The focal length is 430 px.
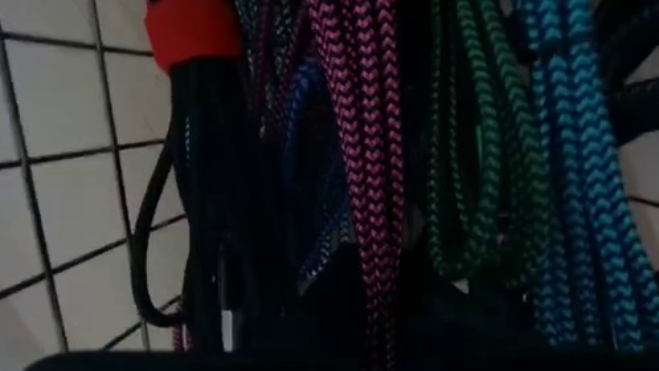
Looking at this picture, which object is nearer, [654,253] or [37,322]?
[654,253]

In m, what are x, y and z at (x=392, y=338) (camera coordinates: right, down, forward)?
(0.013, 0.032, 0.089)

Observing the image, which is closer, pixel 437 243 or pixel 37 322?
pixel 437 243

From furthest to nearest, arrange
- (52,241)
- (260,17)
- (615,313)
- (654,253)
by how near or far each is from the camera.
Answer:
1. (52,241)
2. (654,253)
3. (260,17)
4. (615,313)

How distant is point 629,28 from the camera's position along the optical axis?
0.092m

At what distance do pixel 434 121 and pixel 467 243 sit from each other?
0.093ft

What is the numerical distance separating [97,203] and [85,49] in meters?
0.060

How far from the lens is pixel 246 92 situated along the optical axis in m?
0.114

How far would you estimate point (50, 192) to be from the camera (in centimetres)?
17.8

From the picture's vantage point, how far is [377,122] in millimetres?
90

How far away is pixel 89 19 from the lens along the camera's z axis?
0.163 metres

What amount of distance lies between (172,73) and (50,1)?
0.092m

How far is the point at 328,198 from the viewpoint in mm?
113

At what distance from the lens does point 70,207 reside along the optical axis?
178 mm

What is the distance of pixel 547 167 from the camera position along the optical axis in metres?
0.086

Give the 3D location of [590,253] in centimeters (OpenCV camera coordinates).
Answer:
(5.3, 1.4, 8.4)

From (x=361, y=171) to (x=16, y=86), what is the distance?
0.512 feet
